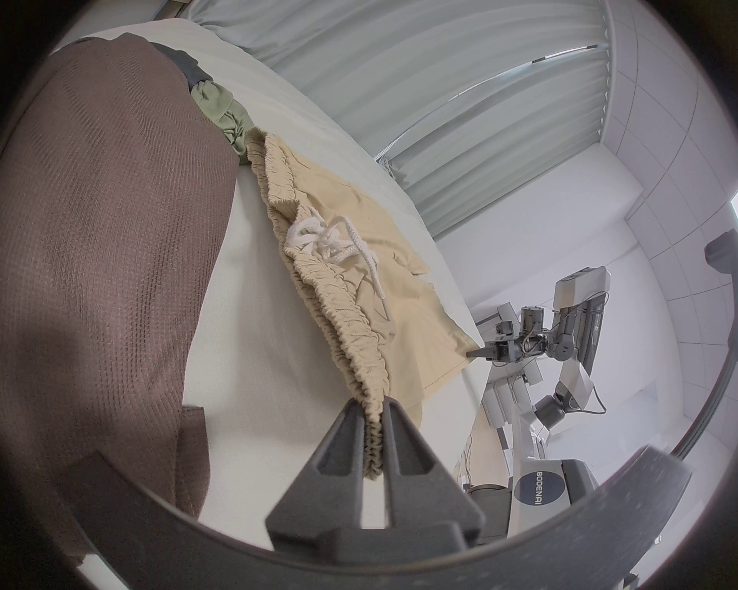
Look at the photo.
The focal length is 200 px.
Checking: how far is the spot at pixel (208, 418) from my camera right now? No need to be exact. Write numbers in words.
eight centimetres

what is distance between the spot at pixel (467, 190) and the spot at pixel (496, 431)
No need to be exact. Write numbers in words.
two hundred ninety-seven centimetres

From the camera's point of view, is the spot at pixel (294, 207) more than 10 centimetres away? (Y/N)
Y

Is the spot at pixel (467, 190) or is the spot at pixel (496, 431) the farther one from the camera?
the spot at pixel (496, 431)

